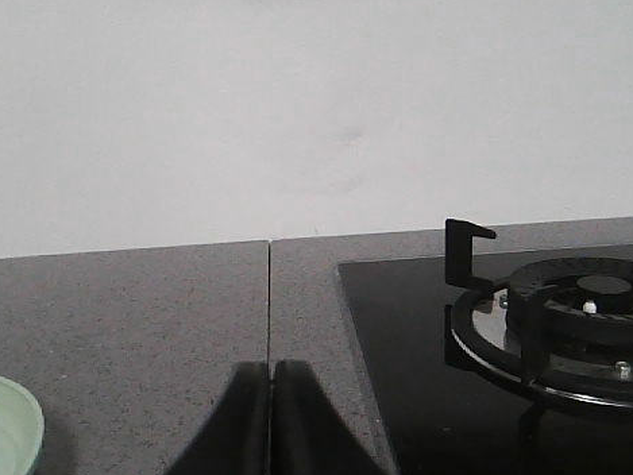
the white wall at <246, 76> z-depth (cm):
64.0
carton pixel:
no carton in this image
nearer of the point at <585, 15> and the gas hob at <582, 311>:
gas hob at <582, 311>
